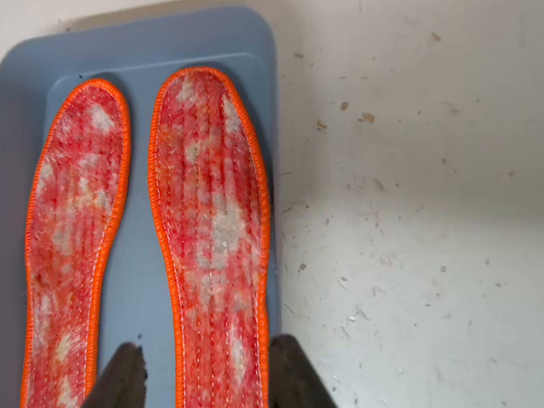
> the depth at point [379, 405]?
8.3 in
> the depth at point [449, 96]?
8.5 in
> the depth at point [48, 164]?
8.8 in
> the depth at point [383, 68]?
8.6 in
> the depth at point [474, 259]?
8.3 in
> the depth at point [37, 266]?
8.6 in
